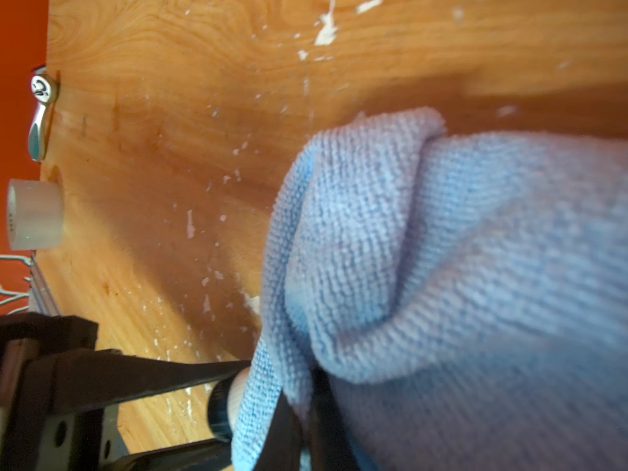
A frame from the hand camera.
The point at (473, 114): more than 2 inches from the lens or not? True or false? true
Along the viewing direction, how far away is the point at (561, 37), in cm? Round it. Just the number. 8
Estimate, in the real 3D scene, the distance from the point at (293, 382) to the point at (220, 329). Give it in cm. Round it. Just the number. 11
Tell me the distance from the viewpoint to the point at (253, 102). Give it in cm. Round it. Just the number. 15
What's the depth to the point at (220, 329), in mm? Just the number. 169
